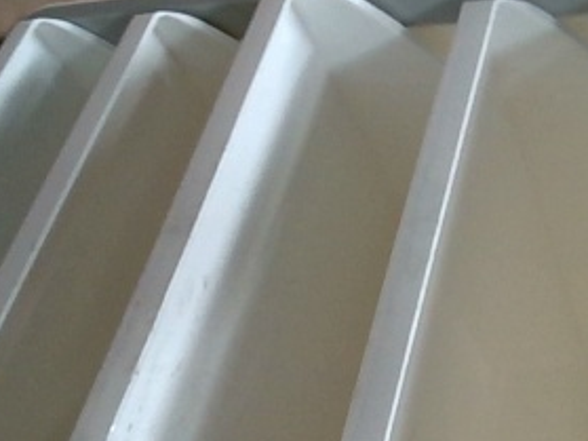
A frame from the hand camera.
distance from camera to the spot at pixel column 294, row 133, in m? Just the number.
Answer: 0.276
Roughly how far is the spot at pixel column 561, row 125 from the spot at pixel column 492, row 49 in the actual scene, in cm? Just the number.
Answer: 3.5
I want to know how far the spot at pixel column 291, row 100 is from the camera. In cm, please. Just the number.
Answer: 27.8
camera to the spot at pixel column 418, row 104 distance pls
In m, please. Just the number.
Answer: 0.294
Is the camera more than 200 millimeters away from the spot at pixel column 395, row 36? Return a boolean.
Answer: true
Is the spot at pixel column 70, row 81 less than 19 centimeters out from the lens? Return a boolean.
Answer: false
